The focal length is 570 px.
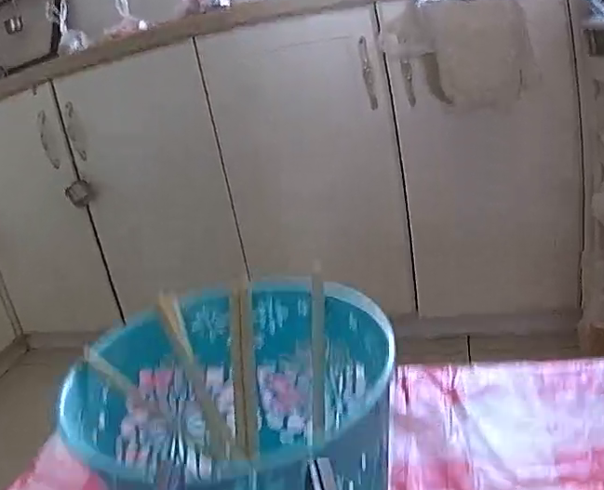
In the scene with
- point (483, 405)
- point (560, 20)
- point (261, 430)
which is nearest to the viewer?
point (261, 430)

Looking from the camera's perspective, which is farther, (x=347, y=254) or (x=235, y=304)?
(x=347, y=254)

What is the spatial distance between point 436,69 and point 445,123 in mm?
131

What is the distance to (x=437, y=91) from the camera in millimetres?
1037

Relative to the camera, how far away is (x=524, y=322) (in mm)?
1190

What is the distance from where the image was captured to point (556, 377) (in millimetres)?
406

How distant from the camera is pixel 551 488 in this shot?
306 millimetres

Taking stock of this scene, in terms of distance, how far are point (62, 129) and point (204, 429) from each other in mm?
1179

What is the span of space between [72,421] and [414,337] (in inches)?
44.74

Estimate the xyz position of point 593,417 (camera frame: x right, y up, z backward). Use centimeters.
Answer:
(20.9, -11.3, -35.5)

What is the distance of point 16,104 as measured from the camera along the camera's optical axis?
1.236 metres

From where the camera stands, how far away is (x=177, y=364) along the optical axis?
0.256m

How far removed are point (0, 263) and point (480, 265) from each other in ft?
4.048

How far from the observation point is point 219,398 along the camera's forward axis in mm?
256

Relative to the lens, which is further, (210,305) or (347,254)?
(347,254)

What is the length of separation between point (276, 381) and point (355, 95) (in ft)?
2.974

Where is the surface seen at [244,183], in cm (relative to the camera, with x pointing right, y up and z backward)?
(-12.1, 13.2, -121.4)

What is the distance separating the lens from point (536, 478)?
1.037ft

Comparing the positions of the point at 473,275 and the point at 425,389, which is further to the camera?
the point at 473,275

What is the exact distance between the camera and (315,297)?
0.818ft

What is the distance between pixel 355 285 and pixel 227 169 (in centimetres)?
37.4

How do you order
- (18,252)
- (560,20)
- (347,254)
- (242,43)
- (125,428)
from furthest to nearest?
(18,252), (347,254), (242,43), (560,20), (125,428)

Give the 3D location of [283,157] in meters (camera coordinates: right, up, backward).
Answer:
(-0.036, 0.181, -1.175)
